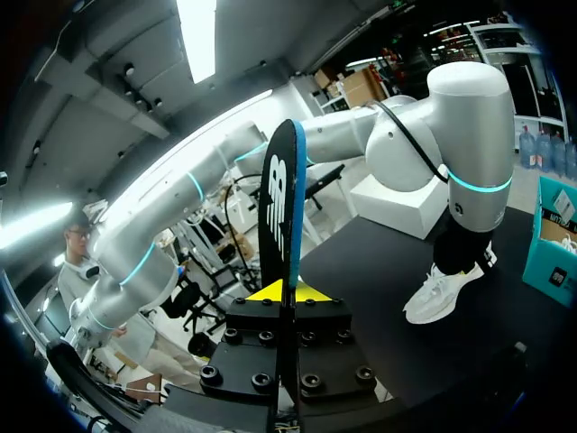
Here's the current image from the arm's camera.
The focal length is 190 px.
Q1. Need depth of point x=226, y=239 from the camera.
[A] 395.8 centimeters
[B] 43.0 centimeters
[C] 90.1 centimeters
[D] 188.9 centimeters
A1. A

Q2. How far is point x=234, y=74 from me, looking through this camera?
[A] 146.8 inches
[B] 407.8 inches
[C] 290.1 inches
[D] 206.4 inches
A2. A

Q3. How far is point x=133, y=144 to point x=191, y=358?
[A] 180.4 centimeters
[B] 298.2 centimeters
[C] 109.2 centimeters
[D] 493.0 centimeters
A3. D

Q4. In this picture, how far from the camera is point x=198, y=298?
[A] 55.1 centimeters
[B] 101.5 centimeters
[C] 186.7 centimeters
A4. C

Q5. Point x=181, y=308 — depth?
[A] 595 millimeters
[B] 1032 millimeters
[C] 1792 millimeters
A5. C

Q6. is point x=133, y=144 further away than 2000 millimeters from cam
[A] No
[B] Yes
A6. B

